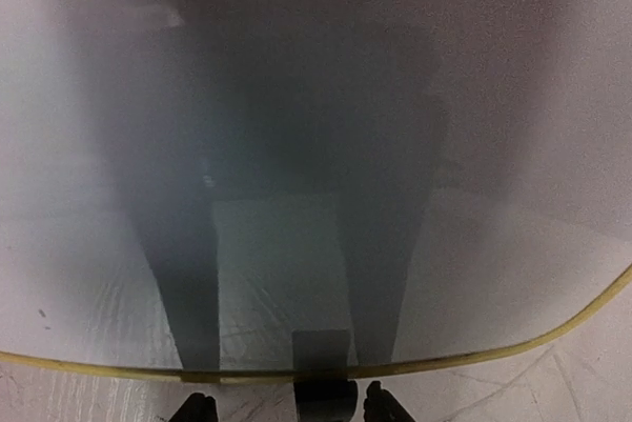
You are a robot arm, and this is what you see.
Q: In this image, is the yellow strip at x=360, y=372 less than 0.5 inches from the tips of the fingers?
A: no
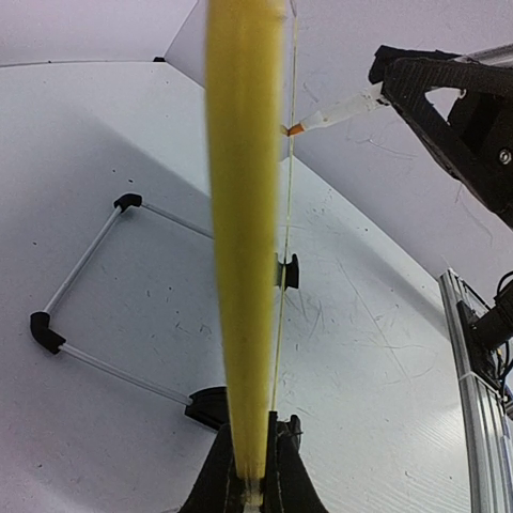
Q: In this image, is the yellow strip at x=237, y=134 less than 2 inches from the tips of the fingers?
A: no
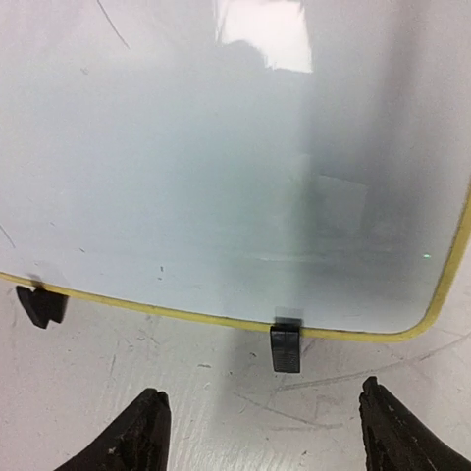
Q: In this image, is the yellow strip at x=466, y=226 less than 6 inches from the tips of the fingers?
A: yes
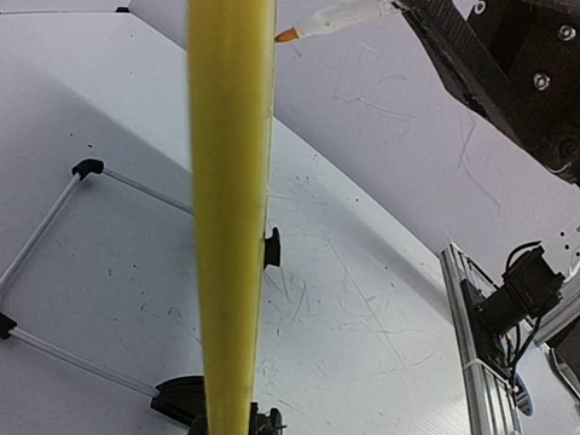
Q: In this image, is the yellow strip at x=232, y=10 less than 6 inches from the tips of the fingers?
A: yes
